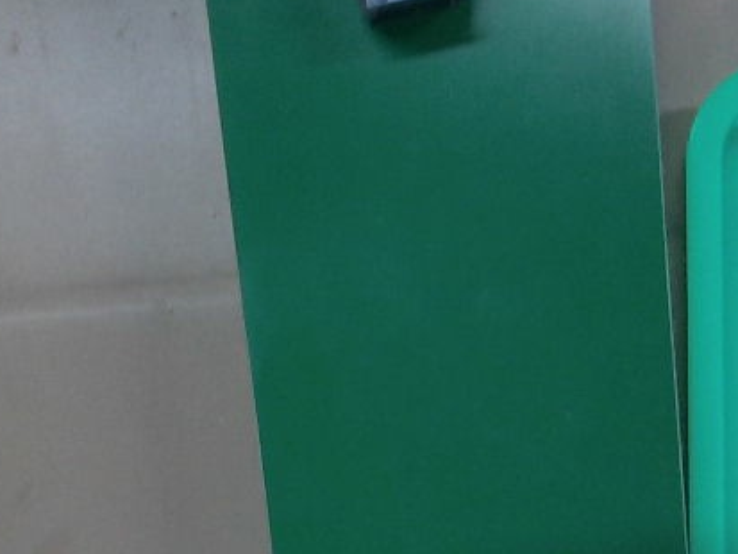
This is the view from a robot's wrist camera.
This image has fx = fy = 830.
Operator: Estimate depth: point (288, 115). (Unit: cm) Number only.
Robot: 27.9
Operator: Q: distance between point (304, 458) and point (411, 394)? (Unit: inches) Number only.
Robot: 1.7
